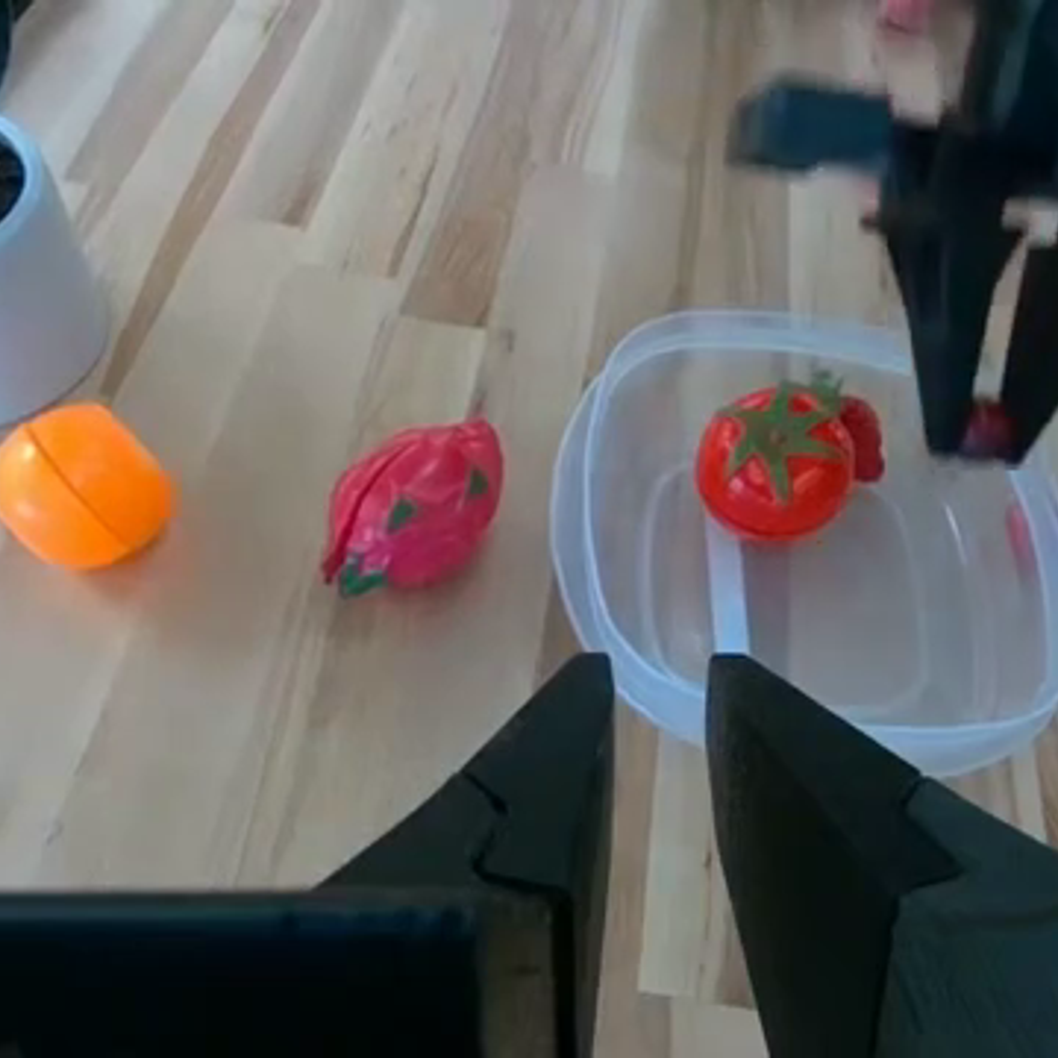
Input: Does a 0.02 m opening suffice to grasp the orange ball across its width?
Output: no
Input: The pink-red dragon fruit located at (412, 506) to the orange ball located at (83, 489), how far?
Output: 0.100 m
